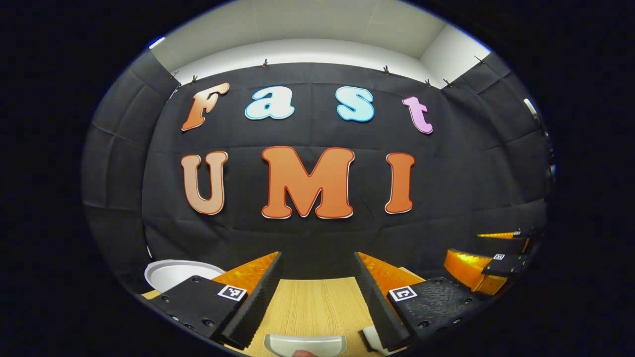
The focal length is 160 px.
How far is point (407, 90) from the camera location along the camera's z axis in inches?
18.35

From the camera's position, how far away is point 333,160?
45.1 cm

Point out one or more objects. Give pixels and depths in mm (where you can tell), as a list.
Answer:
- black cloth wall [317, 238]: 456 mm
- wooden desktop [317, 302]
- white garbage bin [180, 273]

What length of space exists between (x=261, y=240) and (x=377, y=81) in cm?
78.3

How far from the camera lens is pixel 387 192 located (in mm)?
448

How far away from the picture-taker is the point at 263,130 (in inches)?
17.89

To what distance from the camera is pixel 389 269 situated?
3.54 inches

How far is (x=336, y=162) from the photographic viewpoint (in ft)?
1.478

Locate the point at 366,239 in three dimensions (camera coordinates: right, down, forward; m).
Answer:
(0.153, 0.205, 0.442)

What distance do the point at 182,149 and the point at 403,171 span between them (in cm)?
82.1

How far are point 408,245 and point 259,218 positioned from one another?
0.507 meters

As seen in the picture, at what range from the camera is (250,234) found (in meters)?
0.460

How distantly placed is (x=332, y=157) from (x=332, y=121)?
132 millimetres

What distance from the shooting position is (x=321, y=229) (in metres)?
0.455

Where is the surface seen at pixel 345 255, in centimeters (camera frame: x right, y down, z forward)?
(8.9, 26.3, 44.2)
